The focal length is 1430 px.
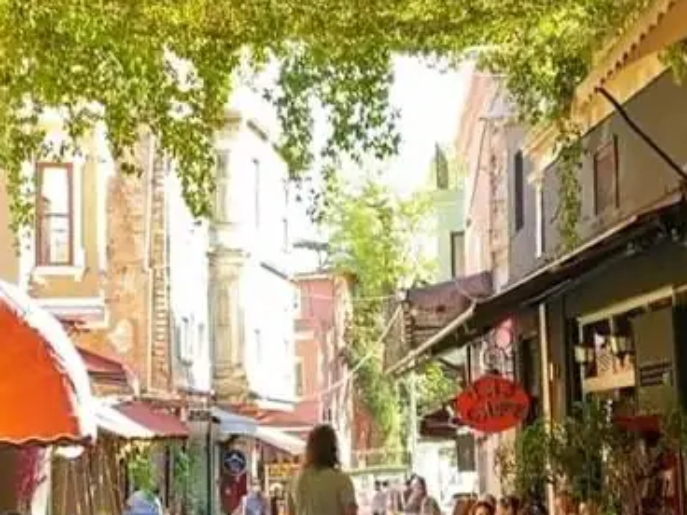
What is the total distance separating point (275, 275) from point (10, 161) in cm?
3135

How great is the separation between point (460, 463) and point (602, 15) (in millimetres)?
17074

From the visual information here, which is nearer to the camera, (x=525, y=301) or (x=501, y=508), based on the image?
(x=501, y=508)

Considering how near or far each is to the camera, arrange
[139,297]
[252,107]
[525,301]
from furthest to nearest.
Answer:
[252,107], [139,297], [525,301]

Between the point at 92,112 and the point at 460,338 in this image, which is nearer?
the point at 92,112

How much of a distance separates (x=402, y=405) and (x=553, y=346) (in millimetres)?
31644

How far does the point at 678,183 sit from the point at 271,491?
73.4ft

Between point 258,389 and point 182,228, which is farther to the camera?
point 258,389

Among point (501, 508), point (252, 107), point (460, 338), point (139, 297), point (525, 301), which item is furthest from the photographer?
point (252, 107)

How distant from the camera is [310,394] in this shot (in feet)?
188

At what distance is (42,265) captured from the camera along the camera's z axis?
27.5 m

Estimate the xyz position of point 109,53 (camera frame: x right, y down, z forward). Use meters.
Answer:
(-1.98, -1.72, 12.06)

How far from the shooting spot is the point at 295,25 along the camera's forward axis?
11545 mm

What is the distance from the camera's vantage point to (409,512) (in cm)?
1860

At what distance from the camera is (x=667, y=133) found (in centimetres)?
1302

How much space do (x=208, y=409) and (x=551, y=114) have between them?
1591cm

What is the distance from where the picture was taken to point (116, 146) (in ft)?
41.0

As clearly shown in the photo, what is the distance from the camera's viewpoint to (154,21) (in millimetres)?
11490

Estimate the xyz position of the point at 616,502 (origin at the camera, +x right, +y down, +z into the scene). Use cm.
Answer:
(243, 219, 1281)

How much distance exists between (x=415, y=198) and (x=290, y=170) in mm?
31978

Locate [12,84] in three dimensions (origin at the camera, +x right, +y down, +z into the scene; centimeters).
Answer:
(-279, -145, 1199)

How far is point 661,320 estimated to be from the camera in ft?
42.2

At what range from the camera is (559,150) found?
50.6ft
